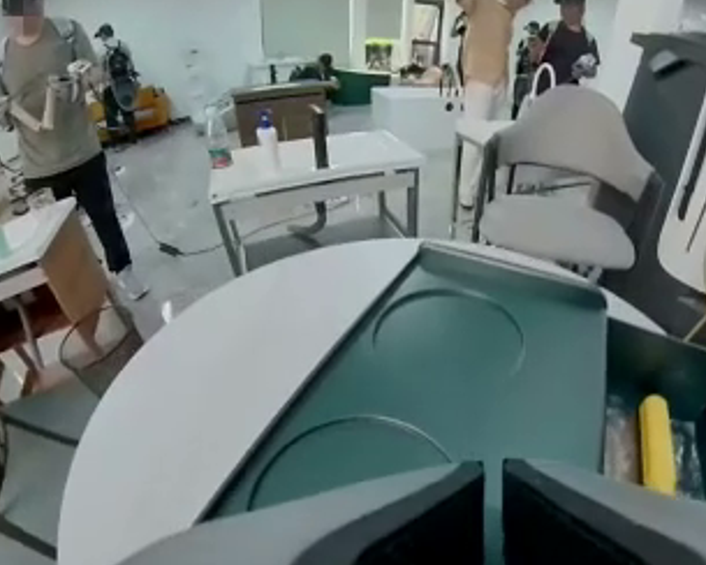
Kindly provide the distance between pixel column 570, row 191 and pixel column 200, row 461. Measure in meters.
1.908 m
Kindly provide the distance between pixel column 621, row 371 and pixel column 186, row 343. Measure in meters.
0.360 m
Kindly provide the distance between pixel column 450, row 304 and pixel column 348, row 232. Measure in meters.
1.411 m
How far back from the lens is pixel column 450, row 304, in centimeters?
20.9 cm
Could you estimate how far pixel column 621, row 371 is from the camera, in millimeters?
198 mm
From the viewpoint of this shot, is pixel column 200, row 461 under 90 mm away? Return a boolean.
false
